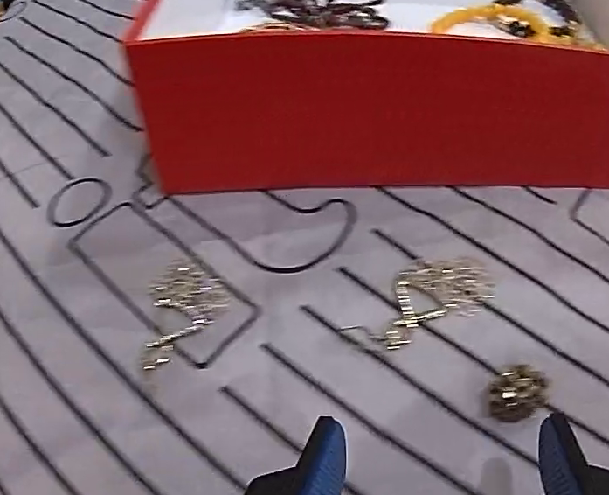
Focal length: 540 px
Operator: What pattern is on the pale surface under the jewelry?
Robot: It has dark diagonal lines along with some outlined shapes.
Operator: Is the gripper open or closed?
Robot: The gripper is open, with its two fingers apart.
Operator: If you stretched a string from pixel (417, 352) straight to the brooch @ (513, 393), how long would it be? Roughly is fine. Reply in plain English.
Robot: ~3 centimetres
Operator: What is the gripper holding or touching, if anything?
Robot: Nothing
